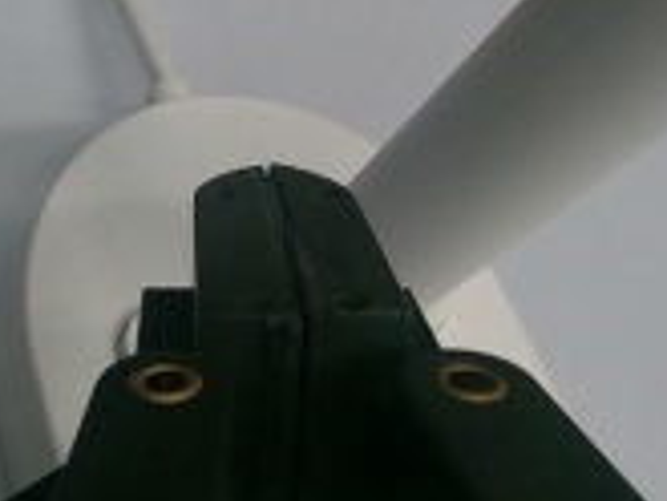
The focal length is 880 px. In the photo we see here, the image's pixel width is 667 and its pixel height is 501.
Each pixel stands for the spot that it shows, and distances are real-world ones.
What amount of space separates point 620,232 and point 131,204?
0.167 metres

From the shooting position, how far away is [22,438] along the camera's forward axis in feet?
0.451

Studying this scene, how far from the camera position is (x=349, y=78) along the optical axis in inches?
9.68

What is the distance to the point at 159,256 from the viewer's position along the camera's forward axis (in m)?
0.149

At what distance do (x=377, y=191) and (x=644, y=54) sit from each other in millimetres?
31

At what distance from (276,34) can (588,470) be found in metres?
0.192

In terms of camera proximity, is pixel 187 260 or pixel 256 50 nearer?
pixel 187 260

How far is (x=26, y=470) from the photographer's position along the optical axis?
0.454ft

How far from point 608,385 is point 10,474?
15.3 centimetres

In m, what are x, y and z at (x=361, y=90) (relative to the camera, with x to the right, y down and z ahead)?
(0.007, -0.044, 0.246)

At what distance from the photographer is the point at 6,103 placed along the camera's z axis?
0.185m

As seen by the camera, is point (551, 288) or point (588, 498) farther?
point (551, 288)

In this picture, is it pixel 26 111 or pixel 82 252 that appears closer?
pixel 82 252

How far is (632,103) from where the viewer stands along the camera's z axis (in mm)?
98

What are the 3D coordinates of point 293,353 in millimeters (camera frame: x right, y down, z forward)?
(-4, 9, 79)

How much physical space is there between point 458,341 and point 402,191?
6.5 cm

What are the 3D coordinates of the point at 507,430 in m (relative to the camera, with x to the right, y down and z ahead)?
(0.013, 0.013, 0.070)

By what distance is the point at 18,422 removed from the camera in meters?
0.138

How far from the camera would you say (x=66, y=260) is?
0.140 m

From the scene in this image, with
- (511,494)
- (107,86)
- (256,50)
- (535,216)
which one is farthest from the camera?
(256,50)

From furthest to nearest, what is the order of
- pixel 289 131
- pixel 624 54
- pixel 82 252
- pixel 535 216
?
pixel 289 131, pixel 82 252, pixel 535 216, pixel 624 54

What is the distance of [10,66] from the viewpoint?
0.623 ft

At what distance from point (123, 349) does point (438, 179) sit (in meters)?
0.056
